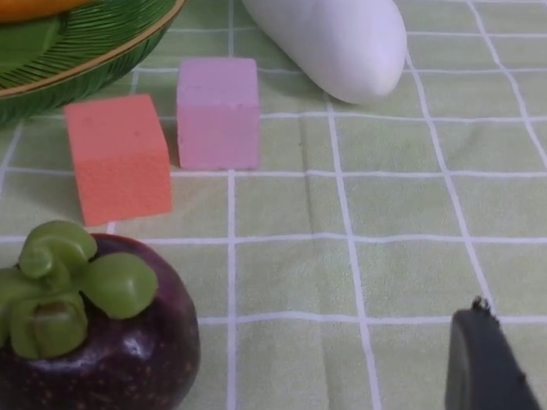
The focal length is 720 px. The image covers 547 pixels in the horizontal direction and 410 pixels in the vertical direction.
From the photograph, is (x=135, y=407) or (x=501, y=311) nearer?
(x=135, y=407)

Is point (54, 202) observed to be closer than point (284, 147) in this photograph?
Yes

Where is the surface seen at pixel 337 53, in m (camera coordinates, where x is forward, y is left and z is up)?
(0.320, -0.029, 0.068)

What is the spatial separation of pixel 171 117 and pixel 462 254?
14.6 centimetres

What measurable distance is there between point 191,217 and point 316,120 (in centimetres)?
8.4

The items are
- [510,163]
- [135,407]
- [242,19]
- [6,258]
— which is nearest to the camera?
[135,407]

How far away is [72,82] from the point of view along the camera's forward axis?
0.31 meters

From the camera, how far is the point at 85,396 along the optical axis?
0.19 metres

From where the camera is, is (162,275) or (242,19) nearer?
(162,275)

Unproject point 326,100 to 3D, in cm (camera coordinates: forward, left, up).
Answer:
(35.1, -2.6, 5.1)

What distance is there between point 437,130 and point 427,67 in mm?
52

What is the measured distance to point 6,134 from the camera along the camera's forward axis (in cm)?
32.4

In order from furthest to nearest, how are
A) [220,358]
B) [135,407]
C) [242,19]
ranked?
[242,19], [220,358], [135,407]

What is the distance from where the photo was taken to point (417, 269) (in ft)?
0.91

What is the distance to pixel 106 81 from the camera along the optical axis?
32.7 cm

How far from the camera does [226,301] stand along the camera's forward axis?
26.4 centimetres

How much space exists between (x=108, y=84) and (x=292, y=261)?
4.97 inches

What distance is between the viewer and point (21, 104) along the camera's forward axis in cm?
30.2

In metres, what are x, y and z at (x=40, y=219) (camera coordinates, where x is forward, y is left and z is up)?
(0.289, 0.093, -0.006)

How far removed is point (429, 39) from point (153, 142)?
0.626 ft

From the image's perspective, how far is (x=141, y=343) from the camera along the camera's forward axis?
0.20m

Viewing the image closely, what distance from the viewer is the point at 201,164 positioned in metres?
0.31

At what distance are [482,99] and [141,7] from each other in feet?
0.61
